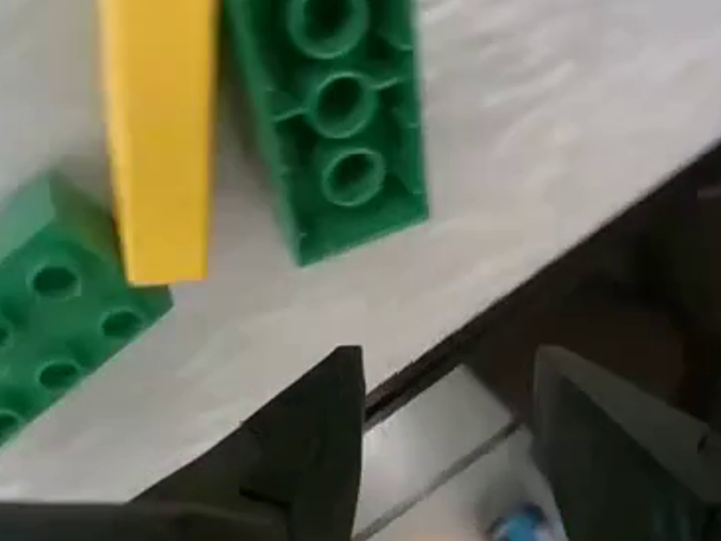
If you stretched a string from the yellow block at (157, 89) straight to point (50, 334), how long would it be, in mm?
53 mm
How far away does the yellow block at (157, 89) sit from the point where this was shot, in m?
0.098 m
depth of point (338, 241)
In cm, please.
13.8 cm
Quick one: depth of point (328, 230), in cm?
13.7 cm
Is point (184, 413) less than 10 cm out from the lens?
Nope
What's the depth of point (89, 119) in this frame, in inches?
4.8 in
